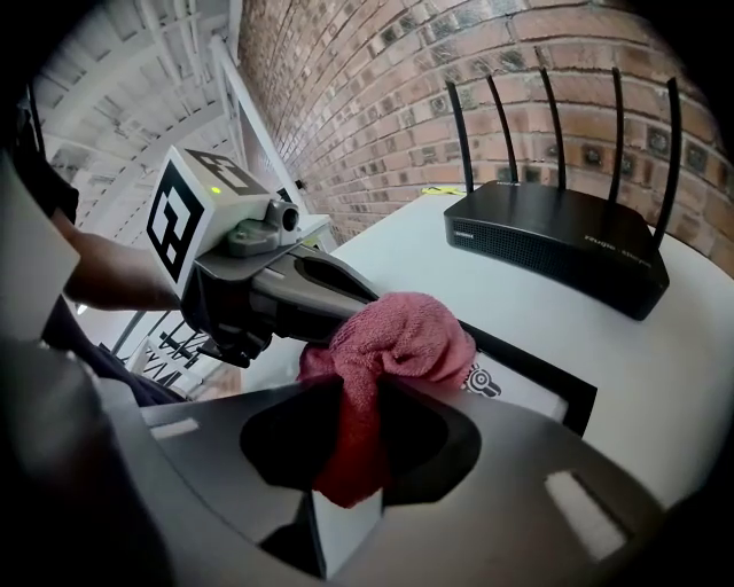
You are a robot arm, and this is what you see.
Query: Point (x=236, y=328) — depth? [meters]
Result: roughly 0.103 m
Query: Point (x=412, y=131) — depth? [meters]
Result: roughly 0.388 m
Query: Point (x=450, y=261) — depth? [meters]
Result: roughly 0.197 m
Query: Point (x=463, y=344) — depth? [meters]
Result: roughly 0.108 m
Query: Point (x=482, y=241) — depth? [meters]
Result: roughly 0.170 m
